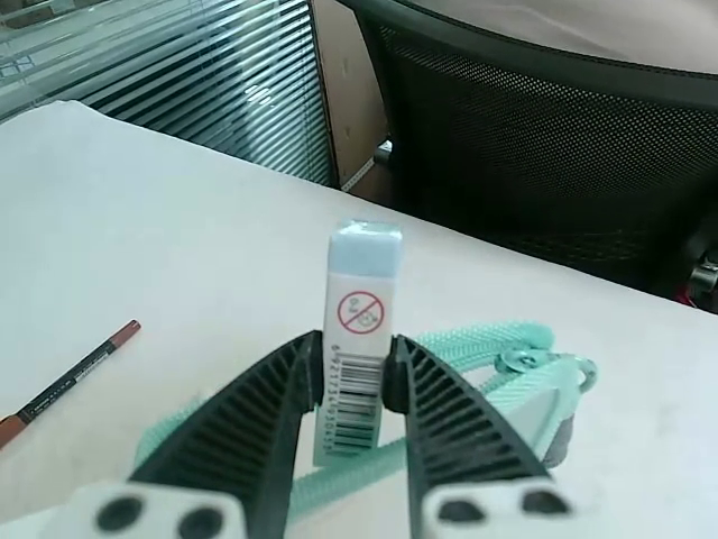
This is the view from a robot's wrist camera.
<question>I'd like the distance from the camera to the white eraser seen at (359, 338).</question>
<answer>Approximately 0.132 m</answer>
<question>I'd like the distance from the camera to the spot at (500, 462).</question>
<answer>Approximately 0.086 m</answer>
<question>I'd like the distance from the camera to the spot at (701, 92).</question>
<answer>Approximately 0.356 m</answer>
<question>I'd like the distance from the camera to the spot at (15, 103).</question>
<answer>Approximately 0.654 m</answer>
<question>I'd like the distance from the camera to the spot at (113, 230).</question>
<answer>Approximately 0.469 m</answer>
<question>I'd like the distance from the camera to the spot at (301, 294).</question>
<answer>Approximately 0.425 m</answer>
